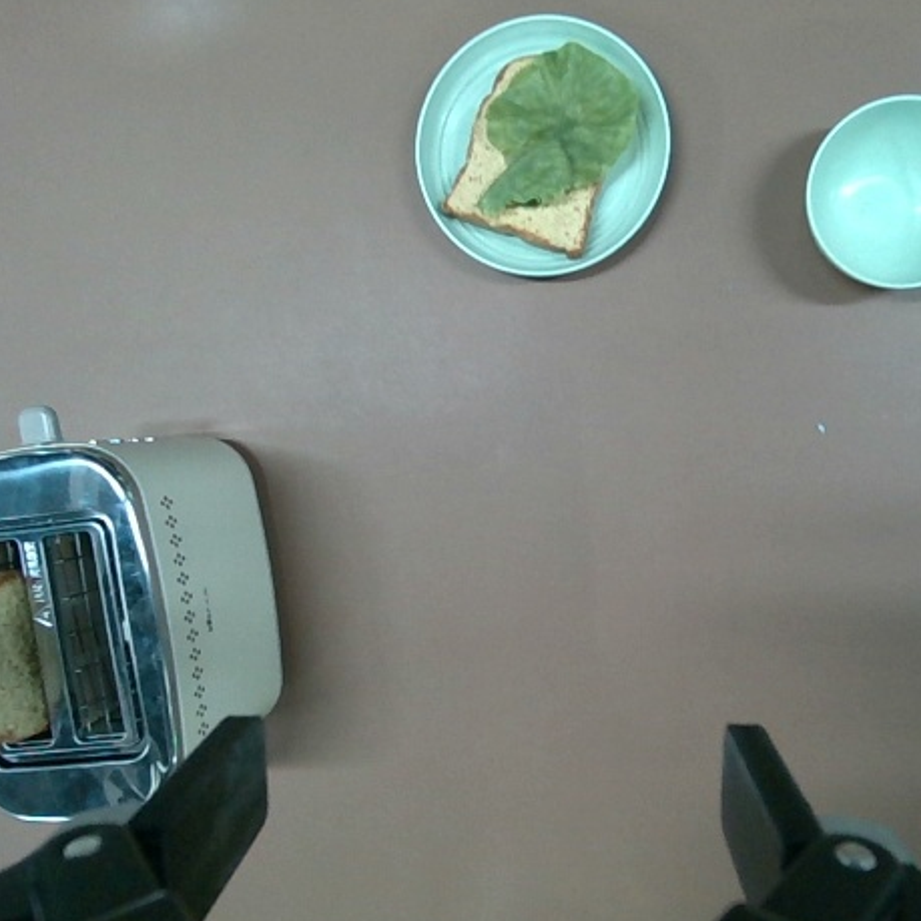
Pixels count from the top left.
Prompt: How far laterally do the gripper fingers have to travel to be aligned with the toaster (mm)? Reply in plain English.
Response: For the toaster: 254 mm to the left.

Prompt: Along the gripper's pointing direction, how far is the fingertip plane from the toaster (mm)? Reply in plain English.
Response: Looks like 333 mm.

